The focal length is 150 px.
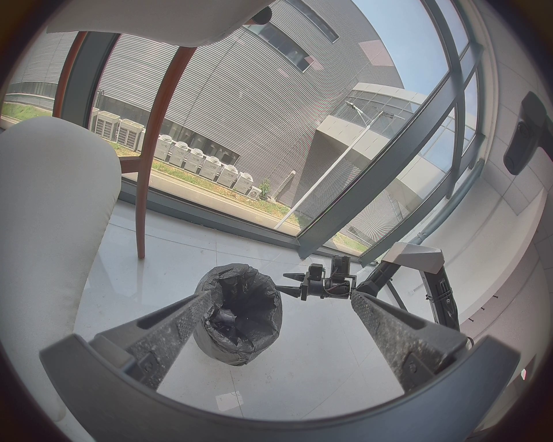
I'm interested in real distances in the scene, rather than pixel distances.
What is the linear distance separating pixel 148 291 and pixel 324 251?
4.374ft

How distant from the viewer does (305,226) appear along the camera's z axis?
3.649ft

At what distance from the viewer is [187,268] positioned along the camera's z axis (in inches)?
20.63

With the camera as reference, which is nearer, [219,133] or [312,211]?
[219,133]

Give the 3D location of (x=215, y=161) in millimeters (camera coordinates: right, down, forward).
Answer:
(-270, -265, 611)

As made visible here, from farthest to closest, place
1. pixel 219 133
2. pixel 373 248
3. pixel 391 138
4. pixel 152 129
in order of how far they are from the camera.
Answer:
pixel 373 248, pixel 391 138, pixel 219 133, pixel 152 129

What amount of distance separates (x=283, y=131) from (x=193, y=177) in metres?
0.462

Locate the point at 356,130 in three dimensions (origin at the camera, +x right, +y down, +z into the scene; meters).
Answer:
(0.445, -0.507, 0.693)

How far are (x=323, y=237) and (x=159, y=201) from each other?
0.990 m

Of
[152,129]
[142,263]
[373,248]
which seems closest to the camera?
[152,129]

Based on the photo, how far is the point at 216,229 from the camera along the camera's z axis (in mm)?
775

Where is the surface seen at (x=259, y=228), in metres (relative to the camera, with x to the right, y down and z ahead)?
(-0.110, 0.044, 0.954)

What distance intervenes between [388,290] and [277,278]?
8.730 ft

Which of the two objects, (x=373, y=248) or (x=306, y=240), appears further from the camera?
(x=373, y=248)

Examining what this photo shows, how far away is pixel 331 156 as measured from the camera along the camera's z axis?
0.760m

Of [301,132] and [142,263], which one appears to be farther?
[301,132]

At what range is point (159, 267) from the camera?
447mm

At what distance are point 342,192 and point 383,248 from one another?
1.498 meters

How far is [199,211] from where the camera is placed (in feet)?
2.338

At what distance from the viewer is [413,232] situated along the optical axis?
2.087 m

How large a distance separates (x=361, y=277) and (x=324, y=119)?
1.877 metres

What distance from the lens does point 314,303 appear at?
843mm

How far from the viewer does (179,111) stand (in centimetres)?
42.1
